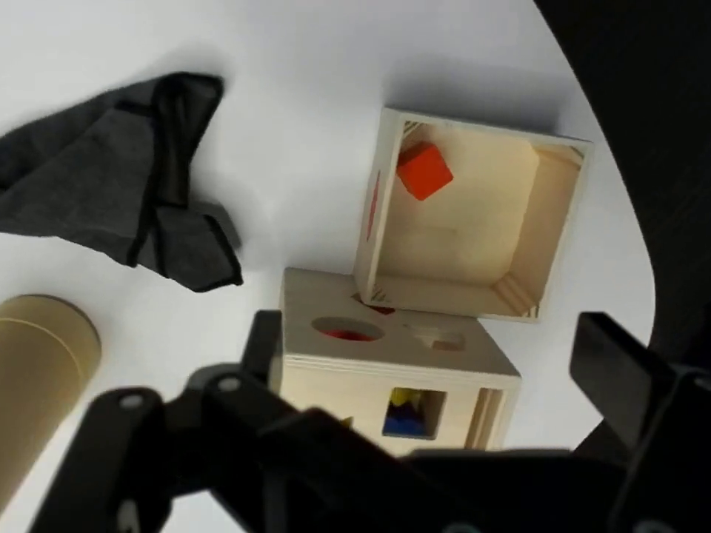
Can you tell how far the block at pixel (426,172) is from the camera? around 39.3 cm
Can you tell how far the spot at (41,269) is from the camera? around 40.4 cm
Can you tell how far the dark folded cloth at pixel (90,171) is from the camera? around 34.4 cm
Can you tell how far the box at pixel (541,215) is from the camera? around 41.8 cm
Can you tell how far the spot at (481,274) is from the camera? around 45.1 cm
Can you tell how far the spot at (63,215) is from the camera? around 34.0 cm
